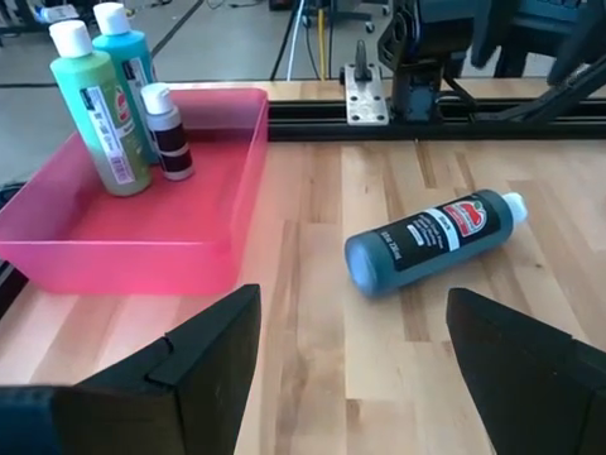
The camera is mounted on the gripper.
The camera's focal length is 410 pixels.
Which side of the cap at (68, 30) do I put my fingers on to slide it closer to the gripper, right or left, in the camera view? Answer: left
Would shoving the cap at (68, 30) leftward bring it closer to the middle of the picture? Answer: no
